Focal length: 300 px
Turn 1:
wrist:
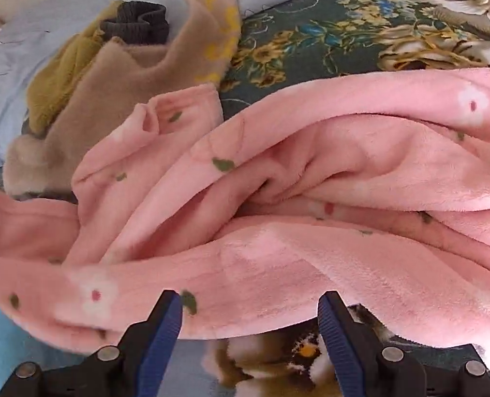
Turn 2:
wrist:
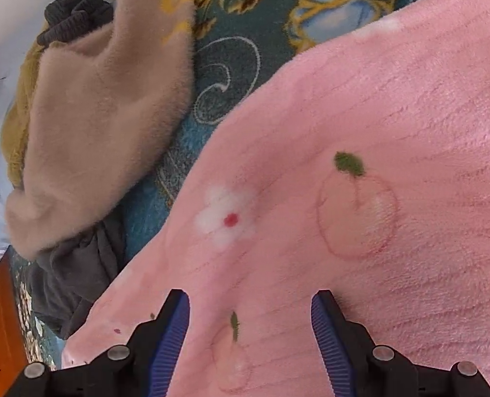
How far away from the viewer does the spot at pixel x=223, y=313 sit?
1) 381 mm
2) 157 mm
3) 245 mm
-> 2)
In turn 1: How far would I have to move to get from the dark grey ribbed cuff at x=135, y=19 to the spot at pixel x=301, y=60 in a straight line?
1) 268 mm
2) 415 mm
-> 1)
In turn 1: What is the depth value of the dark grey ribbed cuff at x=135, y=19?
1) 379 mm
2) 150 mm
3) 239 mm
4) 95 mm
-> 1)
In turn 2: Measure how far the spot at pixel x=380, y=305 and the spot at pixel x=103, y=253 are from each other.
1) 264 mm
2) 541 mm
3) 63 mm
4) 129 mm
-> 1)
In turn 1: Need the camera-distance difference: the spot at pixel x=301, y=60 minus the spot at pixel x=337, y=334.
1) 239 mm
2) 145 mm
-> 1)
